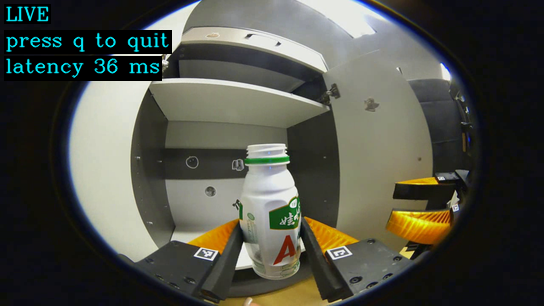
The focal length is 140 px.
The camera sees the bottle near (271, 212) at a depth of 3.7 inches.
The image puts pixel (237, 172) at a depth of 18.6 inches.
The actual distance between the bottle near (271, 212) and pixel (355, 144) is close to 12.2 inches.
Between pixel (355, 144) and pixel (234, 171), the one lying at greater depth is pixel (234, 171).
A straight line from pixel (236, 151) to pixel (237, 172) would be 3.4 inches long.
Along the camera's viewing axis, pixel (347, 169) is 12.7 inches out.
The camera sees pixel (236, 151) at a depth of 19.0 inches.
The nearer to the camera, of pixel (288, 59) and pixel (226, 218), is pixel (288, 59).
